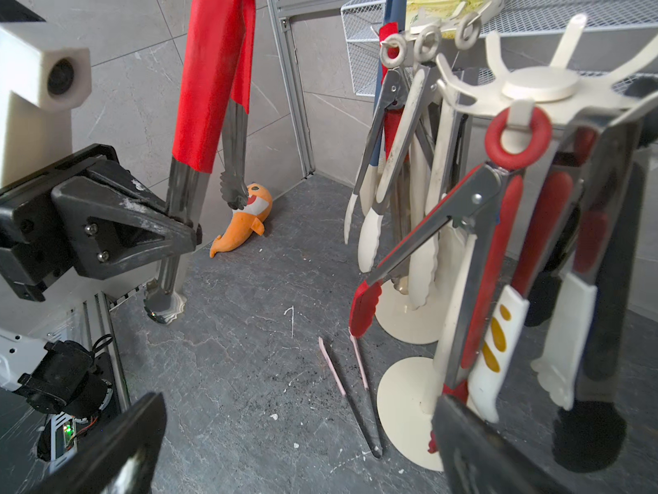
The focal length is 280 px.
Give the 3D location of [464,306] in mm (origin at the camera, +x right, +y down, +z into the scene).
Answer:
(78, 32, 169)

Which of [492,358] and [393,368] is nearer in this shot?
[492,358]

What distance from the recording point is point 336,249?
0.66 metres

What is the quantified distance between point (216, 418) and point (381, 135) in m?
0.46

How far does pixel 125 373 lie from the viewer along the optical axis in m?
0.51

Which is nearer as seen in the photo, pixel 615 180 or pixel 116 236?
pixel 615 180

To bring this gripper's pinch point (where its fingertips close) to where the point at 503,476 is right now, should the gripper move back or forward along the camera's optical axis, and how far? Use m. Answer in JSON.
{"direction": "back", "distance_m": 0.027}

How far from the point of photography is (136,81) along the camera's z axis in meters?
0.57

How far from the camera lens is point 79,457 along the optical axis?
0.06 meters

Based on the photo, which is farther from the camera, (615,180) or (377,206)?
(377,206)

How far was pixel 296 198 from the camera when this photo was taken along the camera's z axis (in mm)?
835

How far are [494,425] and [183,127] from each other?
0.48m

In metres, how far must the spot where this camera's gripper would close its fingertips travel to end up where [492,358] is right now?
0.13

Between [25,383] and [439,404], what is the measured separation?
1.807ft

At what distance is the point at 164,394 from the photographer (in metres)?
0.47

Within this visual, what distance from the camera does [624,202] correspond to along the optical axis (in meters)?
0.12

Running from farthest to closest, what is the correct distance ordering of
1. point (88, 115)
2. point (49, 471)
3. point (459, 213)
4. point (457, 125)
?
point (88, 115) > point (49, 471) > point (457, 125) > point (459, 213)

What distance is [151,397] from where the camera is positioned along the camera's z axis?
0.276 feet

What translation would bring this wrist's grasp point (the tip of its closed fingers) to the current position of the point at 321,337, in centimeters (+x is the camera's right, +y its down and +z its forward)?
(-0.8, 10.4, 41.4)

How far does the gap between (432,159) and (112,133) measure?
2.196ft

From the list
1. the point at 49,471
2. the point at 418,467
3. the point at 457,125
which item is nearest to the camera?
the point at 457,125

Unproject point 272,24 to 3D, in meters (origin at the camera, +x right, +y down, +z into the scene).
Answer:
(-0.152, -0.543, 0.711)

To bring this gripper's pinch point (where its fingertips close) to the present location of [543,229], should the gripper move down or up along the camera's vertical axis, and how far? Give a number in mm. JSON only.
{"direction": "up", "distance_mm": 58}

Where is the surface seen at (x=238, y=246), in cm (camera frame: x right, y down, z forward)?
(-24.5, -0.2, 72.1)

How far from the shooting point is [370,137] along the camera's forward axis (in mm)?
297

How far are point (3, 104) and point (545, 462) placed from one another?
1.875 feet

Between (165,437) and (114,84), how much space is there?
649 millimetres
